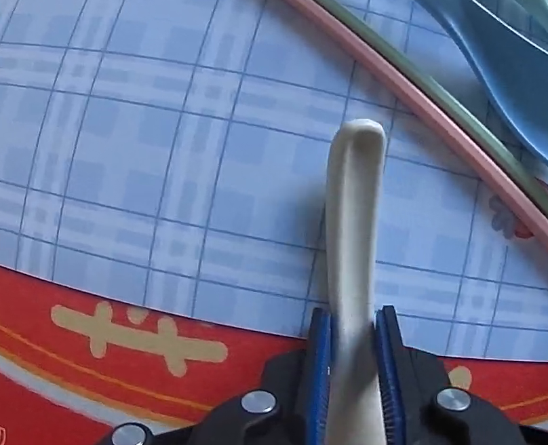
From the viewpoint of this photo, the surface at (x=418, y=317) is 13 centimeters away.
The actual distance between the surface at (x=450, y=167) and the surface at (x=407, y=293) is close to 5 centimeters.
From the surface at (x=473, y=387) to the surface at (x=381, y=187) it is 8 centimeters.
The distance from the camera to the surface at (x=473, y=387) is 13 centimeters.
